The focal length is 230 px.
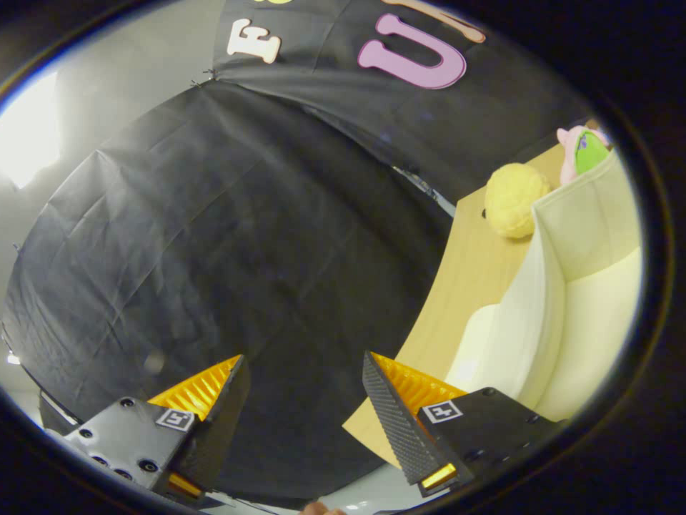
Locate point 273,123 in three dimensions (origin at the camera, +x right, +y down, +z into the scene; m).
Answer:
(-0.219, -0.544, 0.669)

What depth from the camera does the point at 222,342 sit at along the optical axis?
0.456 m

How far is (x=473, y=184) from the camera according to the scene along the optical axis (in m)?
0.695

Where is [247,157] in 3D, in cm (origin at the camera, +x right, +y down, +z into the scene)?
(-27.1, -34.8, 60.1)

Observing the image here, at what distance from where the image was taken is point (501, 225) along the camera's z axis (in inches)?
14.25

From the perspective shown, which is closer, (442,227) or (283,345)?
(283,345)

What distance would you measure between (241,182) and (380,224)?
0.439 m

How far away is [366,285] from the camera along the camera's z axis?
65.6cm

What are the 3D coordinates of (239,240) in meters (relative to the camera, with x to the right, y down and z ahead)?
(-0.254, -0.050, 0.537)

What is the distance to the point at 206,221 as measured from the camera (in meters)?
0.511

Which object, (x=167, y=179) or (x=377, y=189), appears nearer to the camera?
(x=167, y=179)

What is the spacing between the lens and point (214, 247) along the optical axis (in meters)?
0.505

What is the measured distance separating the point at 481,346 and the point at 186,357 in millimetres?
597

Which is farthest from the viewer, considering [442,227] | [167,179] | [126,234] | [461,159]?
[442,227]

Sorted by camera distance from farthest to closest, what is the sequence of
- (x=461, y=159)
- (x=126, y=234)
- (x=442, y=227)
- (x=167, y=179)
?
(x=442, y=227)
(x=461, y=159)
(x=167, y=179)
(x=126, y=234)

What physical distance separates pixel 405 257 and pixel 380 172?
1.162ft

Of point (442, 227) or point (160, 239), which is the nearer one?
point (160, 239)

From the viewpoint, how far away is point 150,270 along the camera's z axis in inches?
16.48

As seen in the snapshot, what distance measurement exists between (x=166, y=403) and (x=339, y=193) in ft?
2.308

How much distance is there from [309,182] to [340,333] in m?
0.500

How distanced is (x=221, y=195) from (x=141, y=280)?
0.330 m

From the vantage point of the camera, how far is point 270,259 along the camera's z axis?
1.839ft

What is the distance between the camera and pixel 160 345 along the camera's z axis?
1.260 feet
